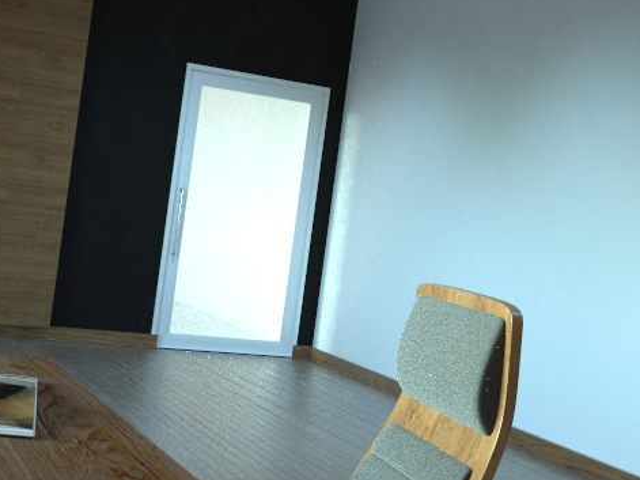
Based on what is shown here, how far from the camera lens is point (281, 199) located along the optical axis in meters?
9.50

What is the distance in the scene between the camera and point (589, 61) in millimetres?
6754

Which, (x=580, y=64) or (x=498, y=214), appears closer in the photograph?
(x=580, y=64)

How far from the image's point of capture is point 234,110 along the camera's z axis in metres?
9.28

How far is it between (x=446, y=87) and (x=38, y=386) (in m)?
6.06

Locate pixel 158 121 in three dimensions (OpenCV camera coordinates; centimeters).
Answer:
(-121, -89, 901)

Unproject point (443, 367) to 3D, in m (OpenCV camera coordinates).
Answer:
(0.20, 0.21, 1.98)

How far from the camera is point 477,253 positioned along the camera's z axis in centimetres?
760

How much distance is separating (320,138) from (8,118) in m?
2.44

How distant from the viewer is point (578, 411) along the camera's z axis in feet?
21.4

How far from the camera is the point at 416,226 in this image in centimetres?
836

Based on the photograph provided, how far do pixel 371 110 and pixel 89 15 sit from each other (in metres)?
2.22

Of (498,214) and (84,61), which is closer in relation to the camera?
(498,214)

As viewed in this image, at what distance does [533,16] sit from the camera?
731cm

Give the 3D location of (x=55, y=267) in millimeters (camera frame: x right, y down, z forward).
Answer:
(-1901, 193, 8683)

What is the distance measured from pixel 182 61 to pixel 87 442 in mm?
7275

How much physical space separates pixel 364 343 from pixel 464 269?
4.60ft

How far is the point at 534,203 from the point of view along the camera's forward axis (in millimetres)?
7095

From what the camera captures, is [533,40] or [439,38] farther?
[439,38]

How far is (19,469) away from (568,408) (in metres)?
5.20

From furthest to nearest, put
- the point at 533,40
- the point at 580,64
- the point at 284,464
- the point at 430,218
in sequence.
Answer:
the point at 430,218
the point at 533,40
the point at 580,64
the point at 284,464

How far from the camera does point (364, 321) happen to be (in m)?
8.91

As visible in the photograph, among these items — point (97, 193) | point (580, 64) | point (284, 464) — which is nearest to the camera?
point (284, 464)
